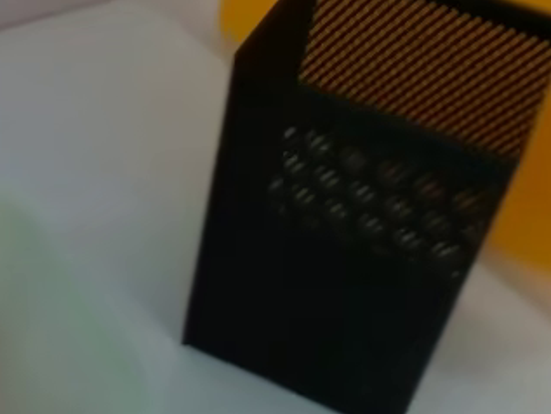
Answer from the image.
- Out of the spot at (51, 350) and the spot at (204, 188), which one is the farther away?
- The spot at (204, 188)
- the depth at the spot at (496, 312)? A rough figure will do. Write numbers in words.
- Thirty-seven centimetres
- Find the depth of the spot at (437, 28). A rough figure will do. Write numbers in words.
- Thirty-one centimetres
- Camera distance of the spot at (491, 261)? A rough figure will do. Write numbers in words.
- Thirty-eight centimetres
